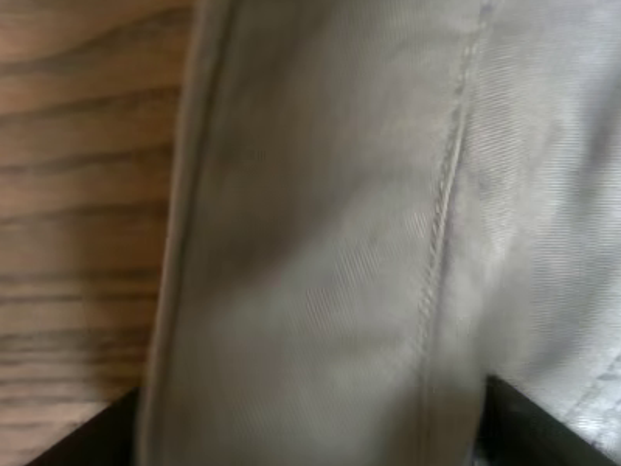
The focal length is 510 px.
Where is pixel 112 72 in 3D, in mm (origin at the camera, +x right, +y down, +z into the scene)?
(-31, -26, 81)

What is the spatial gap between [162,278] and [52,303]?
2.0 centimetres

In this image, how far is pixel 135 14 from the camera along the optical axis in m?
0.078

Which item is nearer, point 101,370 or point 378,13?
point 378,13

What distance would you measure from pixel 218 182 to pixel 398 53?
3.5 centimetres

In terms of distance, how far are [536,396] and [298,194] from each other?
64mm

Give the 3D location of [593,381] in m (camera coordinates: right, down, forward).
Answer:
(0.057, 0.030, 0.099)

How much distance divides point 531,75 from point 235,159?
0.164ft

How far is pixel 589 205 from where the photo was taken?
3.41 inches

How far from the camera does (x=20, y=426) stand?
0.099 meters

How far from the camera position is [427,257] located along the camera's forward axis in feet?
0.281

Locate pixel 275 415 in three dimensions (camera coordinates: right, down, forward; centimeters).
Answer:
(-0.6, 3.1, 8.8)

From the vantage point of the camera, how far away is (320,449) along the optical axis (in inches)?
3.50

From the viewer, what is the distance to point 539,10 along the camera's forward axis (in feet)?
0.250

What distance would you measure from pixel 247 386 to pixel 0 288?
0.154 feet

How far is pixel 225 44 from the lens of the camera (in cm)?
7.8

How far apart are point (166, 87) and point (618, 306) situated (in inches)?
3.58

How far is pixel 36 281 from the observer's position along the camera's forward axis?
91 millimetres

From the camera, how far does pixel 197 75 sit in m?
0.080
